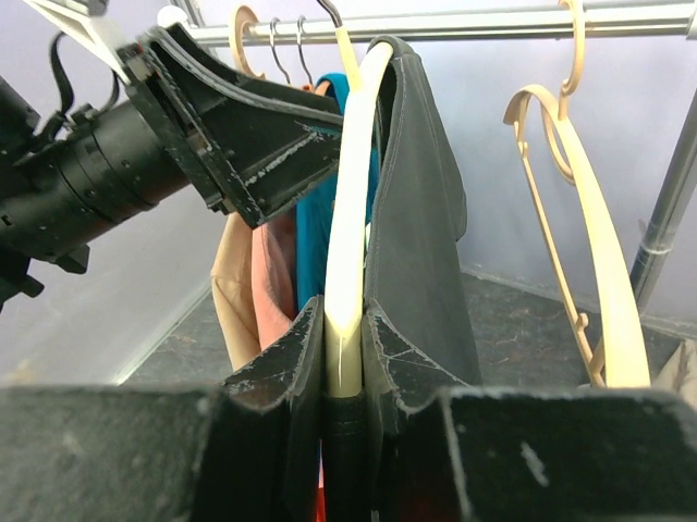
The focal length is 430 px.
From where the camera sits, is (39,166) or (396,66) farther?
(39,166)

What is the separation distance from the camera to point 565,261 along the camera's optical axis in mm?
696

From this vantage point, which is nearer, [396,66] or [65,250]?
[396,66]

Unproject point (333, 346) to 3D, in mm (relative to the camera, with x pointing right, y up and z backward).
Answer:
(-4, -23, -115)

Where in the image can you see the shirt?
(420, 219)

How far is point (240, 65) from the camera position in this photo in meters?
0.402

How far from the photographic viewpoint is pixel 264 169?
22.0 centimetres

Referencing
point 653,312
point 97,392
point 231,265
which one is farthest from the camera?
point 653,312

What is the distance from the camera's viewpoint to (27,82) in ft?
2.077

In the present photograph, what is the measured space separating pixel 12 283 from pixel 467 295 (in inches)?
27.73

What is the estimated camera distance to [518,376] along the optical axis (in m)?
0.675

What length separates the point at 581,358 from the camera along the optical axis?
2.214 feet

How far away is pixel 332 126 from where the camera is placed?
8.93 inches

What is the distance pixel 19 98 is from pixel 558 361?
0.728 meters

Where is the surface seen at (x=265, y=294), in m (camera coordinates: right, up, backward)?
(-0.069, -0.026, -0.353)

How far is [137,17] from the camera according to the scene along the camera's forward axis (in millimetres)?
736

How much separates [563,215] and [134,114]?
602mm

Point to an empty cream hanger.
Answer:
(594, 250)

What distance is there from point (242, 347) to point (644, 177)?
0.530 meters
